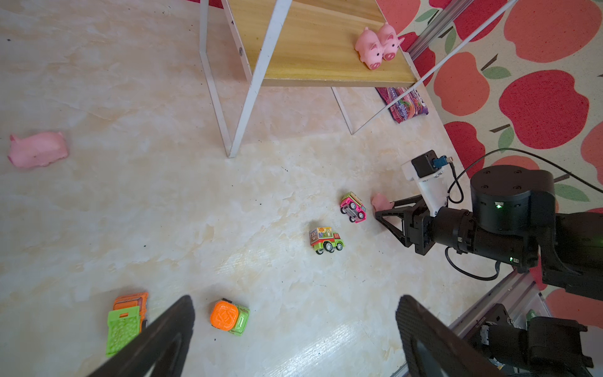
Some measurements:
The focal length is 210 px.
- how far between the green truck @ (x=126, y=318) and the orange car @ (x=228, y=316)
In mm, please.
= 99
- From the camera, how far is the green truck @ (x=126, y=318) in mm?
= 212
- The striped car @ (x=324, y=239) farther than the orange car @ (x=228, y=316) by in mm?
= 94
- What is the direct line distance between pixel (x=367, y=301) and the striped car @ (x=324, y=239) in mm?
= 134
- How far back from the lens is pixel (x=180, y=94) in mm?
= 347
